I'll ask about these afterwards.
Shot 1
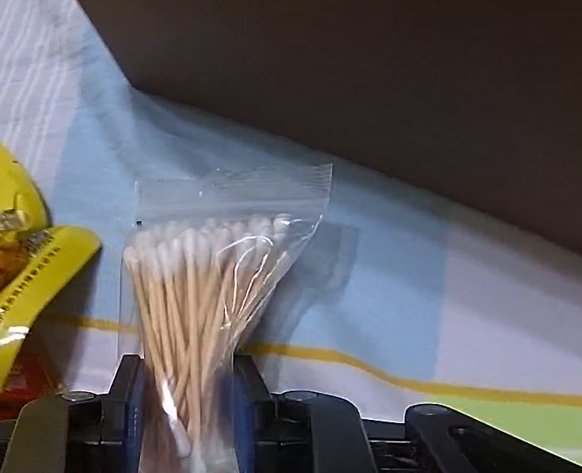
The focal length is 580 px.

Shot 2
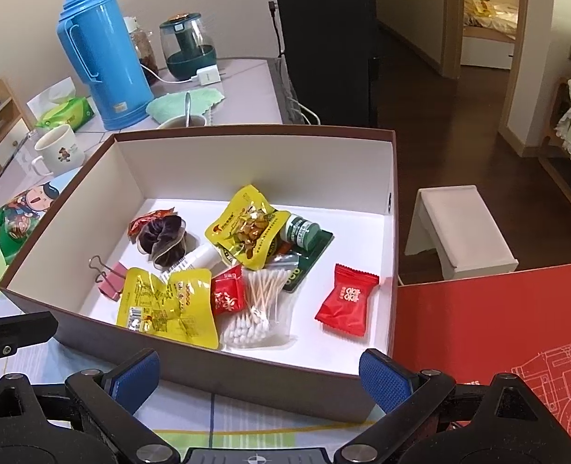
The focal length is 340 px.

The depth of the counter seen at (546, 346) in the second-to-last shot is 16.7 centimeters.
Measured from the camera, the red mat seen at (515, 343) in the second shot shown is 36.3 centimeters away.
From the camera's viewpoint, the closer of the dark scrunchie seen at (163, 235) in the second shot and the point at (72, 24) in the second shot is the dark scrunchie seen at (163, 235) in the second shot.
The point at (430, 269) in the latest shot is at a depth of 123.0 centimeters.
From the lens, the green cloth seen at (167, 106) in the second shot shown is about 62.2 centimeters away.
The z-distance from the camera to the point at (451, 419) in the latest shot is 7.8 centimeters.
